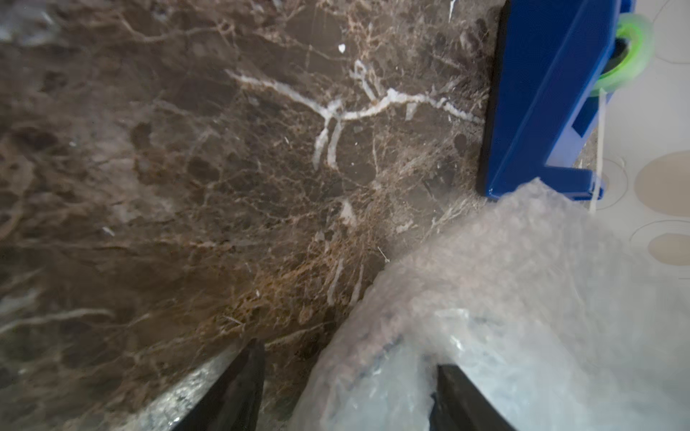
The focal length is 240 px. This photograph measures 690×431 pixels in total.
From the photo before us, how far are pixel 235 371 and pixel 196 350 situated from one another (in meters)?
0.032

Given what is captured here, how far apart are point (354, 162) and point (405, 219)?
5.3 cm

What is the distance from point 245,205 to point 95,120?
51 millimetres

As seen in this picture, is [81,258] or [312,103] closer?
[81,258]

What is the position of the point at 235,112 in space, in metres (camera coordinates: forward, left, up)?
(0.096, 0.042, 0.038)

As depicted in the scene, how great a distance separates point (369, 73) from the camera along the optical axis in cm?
13.0

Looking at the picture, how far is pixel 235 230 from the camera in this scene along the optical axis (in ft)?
0.328

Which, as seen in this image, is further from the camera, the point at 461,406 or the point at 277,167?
the point at 277,167

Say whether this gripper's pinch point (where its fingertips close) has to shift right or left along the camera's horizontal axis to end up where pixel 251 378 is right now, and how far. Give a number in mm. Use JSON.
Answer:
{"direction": "left", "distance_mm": 31}

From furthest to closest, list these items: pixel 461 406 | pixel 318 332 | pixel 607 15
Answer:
pixel 607 15, pixel 318 332, pixel 461 406

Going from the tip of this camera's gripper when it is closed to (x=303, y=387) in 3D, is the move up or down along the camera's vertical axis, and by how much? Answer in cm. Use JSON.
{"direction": "down", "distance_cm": 3.3}

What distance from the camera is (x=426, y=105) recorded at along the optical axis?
0.158 metres

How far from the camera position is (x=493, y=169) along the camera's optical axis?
0.191m

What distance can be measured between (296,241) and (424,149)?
10.4cm

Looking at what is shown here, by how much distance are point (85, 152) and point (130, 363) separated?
0.222ft

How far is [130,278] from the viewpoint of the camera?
8.2 centimetres

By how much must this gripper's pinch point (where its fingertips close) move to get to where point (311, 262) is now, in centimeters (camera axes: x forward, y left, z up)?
(2.6, 1.6, 2.9)

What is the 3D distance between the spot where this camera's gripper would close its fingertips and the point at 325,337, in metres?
0.037

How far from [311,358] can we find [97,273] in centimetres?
9.5

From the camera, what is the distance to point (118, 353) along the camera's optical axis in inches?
3.24

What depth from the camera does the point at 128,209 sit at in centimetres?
8.1

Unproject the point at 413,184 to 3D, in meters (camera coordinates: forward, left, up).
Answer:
(0.158, -0.047, 0.019)

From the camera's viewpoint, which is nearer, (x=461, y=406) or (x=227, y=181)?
(x=461, y=406)

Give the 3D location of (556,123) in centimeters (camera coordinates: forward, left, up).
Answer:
(16.4, -14.6, 5.9)

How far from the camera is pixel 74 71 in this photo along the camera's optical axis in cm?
7.1

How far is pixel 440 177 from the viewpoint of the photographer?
0.174 m

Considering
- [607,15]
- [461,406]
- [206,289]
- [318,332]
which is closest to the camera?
[461,406]
